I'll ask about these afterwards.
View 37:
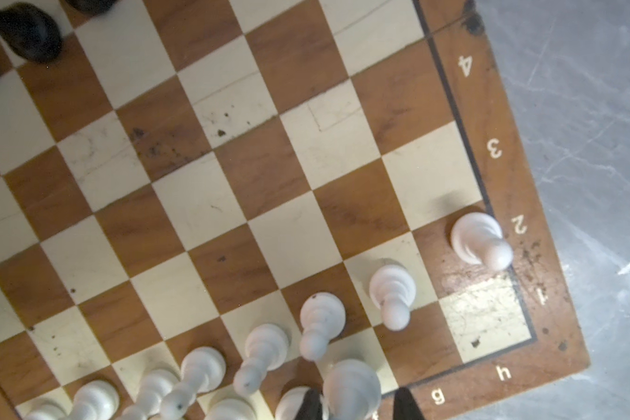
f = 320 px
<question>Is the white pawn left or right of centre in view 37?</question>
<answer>right</answer>
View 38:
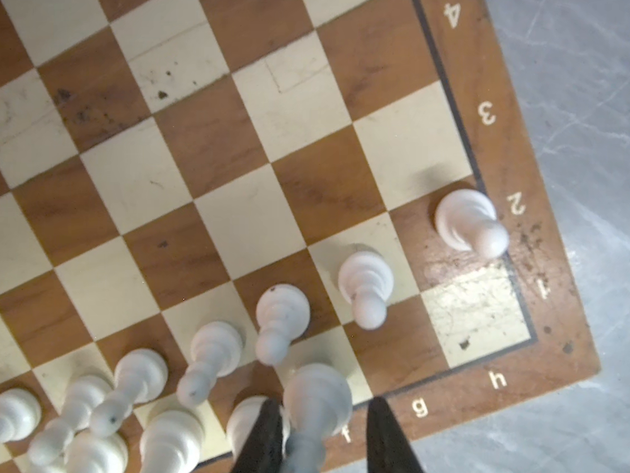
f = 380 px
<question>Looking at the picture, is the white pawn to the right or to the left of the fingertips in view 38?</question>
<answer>right</answer>
